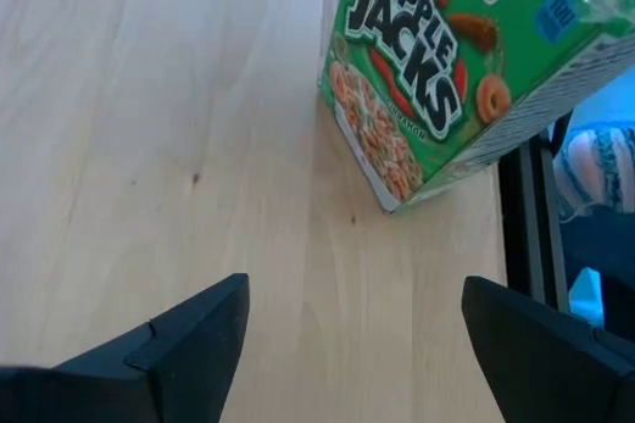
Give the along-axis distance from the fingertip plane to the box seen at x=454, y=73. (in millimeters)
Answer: 14 mm
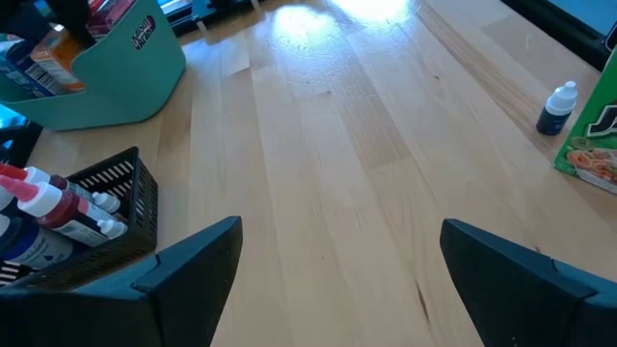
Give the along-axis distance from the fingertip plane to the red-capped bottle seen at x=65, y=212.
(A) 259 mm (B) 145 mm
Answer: B
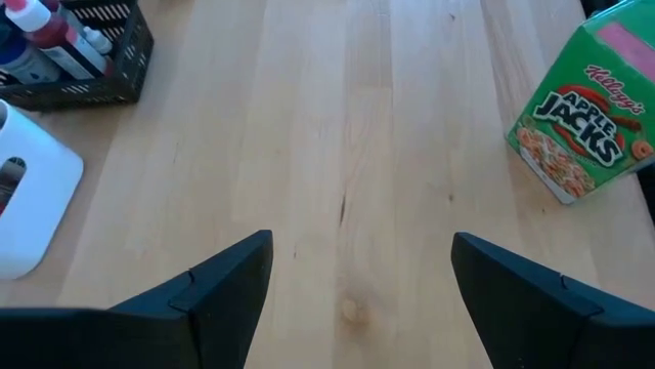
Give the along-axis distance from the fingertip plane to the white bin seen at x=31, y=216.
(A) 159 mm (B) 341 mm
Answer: A
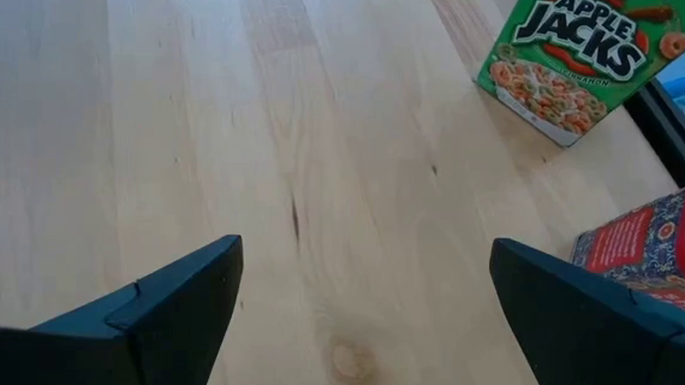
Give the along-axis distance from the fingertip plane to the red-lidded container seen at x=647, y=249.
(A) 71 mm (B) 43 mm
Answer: B
